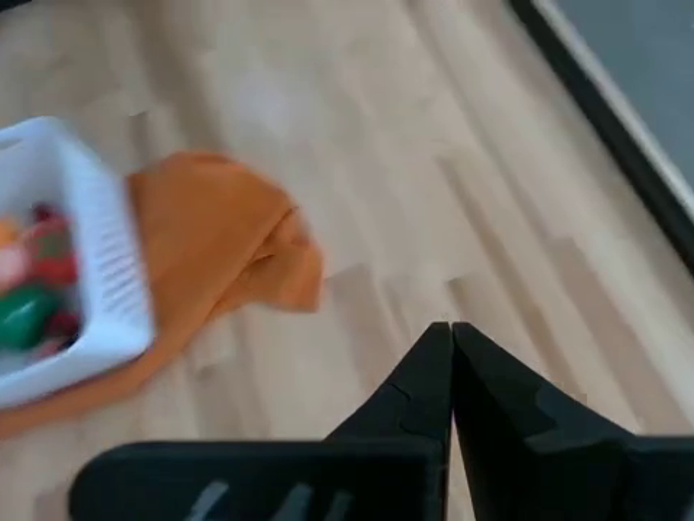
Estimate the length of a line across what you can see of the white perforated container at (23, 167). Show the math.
Real size ≈ 21.0 cm
Opposite edges: (46, 119), (46, 392)
Apparent size = 392 - 119 = 273 px
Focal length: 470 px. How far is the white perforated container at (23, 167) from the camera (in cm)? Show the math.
Distance from the camera = focal length * real size / apparent size = 470 * 21.0 / 273 = 36.2 cm
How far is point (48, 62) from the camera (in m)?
0.515
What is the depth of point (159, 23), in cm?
52.5
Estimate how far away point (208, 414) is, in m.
0.368
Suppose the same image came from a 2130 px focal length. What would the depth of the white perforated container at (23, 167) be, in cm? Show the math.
Distance from the camera = focal length * real size / apparent size = 2130 * 21.0 / 273 = 163.8 cm
